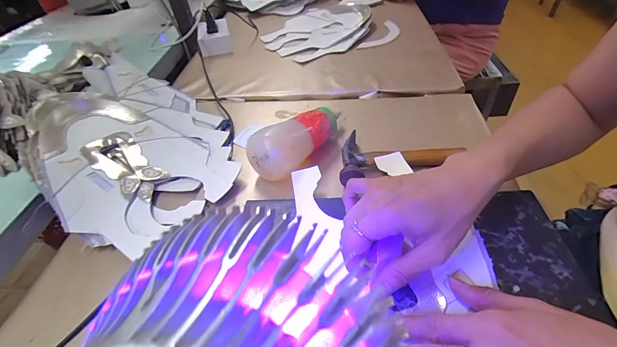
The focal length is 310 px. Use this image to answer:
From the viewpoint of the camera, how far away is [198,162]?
0.420 metres

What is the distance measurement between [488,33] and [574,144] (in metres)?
0.657

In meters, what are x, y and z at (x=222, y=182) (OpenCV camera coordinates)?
(-0.109, 0.011, 0.388)

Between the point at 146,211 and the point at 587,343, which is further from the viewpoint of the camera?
the point at 146,211

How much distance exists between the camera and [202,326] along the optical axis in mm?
67

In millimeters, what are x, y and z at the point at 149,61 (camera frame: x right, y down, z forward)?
(-334, -235, 645)

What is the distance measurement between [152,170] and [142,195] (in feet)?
0.129

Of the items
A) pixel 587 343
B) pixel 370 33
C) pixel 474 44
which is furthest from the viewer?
pixel 474 44

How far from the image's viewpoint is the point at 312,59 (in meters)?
0.610

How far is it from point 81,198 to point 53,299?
0.354 ft

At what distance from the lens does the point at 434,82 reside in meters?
0.523

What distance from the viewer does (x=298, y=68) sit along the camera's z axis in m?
0.595

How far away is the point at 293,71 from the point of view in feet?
1.940

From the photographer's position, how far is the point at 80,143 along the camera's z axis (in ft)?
1.310

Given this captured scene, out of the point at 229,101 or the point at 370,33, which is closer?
the point at 229,101

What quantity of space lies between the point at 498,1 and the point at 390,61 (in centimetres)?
46.3

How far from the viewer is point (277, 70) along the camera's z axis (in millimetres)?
601

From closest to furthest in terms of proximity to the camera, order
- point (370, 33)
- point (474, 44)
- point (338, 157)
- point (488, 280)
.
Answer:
point (488, 280) → point (338, 157) → point (370, 33) → point (474, 44)

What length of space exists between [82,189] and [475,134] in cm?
50.6

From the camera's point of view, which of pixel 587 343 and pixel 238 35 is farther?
pixel 238 35

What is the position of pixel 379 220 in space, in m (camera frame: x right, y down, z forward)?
(0.052, 0.035, 0.227)

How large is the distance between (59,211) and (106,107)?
0.557ft

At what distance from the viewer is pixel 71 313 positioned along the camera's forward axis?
292 millimetres
